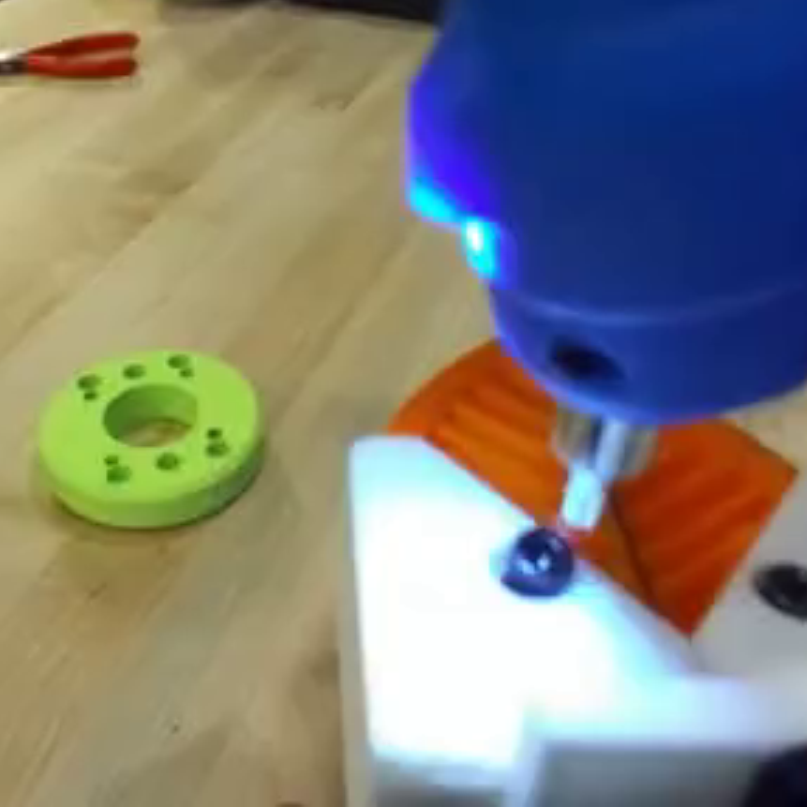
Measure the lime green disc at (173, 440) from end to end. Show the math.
Physical size ~ 8.5 cm
Edge pixels: (40, 440), (260, 440)
Size in the image = 260 - 40 = 220 px
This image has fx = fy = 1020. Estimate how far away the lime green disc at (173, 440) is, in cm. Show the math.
Depth = focal length * physical size / size in the image = 1020 * 8.5 / 220 = 39.4 cm
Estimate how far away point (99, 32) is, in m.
0.828
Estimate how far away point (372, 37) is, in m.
0.796
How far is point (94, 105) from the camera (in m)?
0.706
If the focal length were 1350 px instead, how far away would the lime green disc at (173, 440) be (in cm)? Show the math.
Depth = focal length * physical size / size in the image = 1350 * 8.5 / 220 = 52.2 cm
